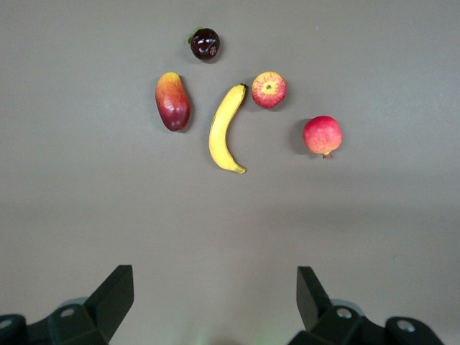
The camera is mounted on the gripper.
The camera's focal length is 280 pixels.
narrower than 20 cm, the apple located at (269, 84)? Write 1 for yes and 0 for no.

1

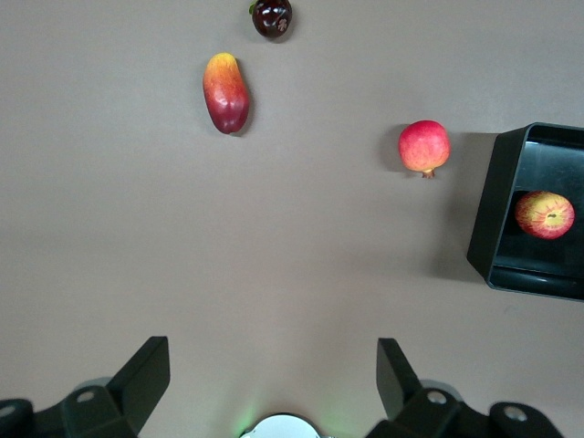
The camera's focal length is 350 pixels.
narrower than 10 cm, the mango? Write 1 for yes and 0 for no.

1

